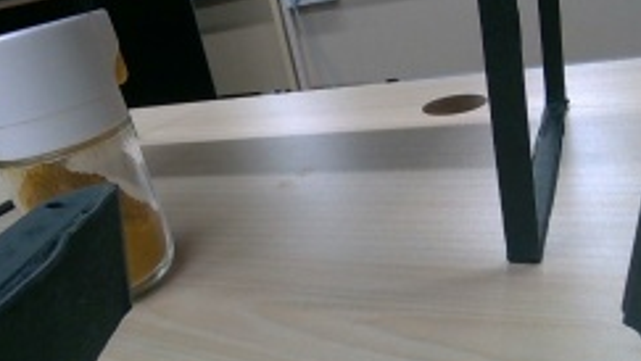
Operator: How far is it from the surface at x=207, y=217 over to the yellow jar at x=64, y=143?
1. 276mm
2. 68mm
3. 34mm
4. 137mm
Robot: 4. 137mm
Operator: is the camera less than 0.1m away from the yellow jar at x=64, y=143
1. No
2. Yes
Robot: 1. No
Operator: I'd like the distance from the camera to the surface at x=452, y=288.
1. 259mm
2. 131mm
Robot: 1. 259mm
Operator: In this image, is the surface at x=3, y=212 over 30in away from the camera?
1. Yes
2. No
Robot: 2. No
